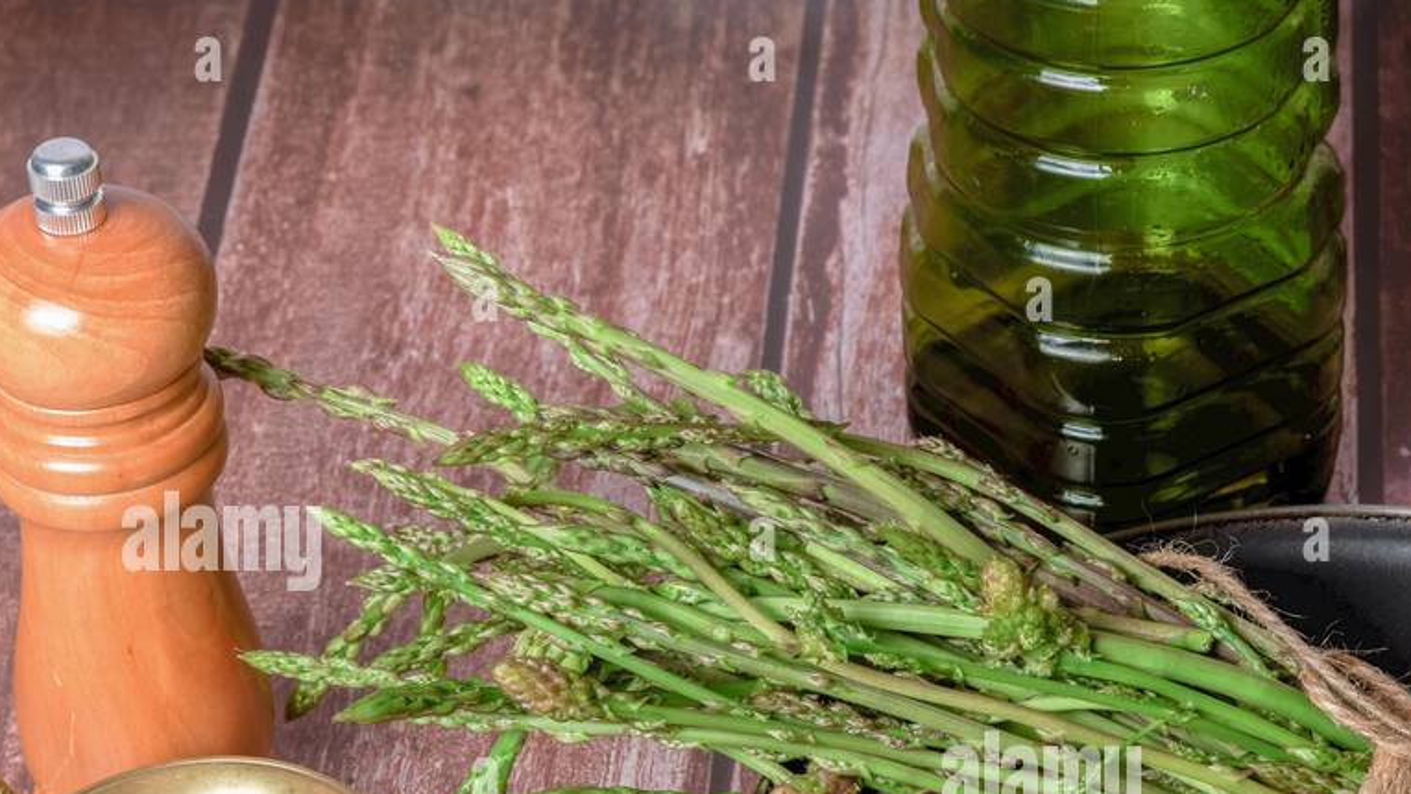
1. please estimate depth for the wooden pepper mill at <102, 471>
Reply in plain English.
In this image, the depth of the wooden pepper mill at <102, 471> is roughly 74.1 centimeters.
2. Do you think pixel <795, 327> or the bundle of wild asparagus at <929, 674> is closer to the camera? Reply in plain English.
Between pixel <795, 327> and the bundle of wild asparagus at <929, 674>, the lens is nearest to the bundle of wild asparagus at <929, 674>.
3. Say the depth of pixel <1129, 706>. Reply in plain English.
The distance between the lens and pixel <1129, 706> is 73.3 centimeters.
4. What is the distance between the camera and pixel <1253, 167>? Reply in plain English.
In camera coordinates, pixel <1253, 167> has a depth of 85.2 centimeters.
